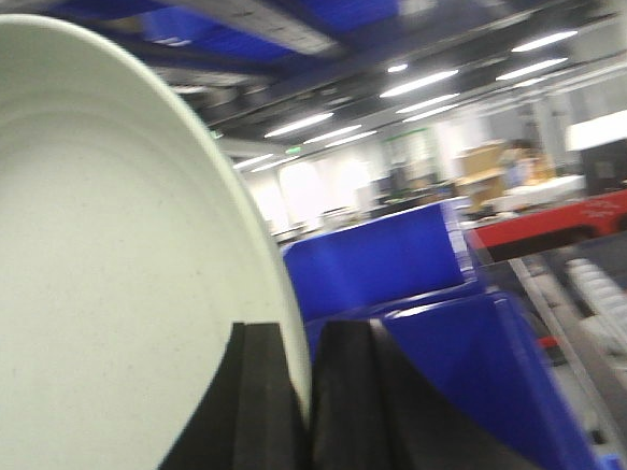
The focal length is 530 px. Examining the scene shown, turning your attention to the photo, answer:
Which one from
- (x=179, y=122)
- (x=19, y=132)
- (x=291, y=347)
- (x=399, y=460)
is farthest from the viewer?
(x=19, y=132)

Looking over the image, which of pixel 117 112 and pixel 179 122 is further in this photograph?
pixel 117 112

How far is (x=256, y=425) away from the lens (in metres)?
0.08

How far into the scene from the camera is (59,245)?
189 mm

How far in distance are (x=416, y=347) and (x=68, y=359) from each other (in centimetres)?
46.2

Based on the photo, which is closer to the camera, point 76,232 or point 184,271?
point 184,271

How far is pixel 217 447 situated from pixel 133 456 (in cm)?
10.6

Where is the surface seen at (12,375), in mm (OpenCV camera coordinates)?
(-106, 50, 190)

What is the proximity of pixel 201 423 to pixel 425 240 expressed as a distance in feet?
3.19

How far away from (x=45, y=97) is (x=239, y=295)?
3.55 inches

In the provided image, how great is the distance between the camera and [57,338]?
18.6cm

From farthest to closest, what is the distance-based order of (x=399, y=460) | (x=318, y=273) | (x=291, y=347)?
(x=318, y=273), (x=291, y=347), (x=399, y=460)

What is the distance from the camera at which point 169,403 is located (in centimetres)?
16.4

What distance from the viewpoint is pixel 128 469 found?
169 millimetres

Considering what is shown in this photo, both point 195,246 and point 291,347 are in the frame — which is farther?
point 195,246

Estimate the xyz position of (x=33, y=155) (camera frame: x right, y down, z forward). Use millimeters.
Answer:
(-98, -28, 186)

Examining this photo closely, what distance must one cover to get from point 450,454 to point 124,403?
0.13 m

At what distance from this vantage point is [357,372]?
9.7 centimetres

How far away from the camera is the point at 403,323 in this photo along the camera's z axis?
0.59 metres

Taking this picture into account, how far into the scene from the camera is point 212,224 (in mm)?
149

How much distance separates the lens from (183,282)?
0.17 m

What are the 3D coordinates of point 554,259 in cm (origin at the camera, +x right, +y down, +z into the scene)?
(45.8, 4.7, 103.0)

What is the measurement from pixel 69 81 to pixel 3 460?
13.1 cm
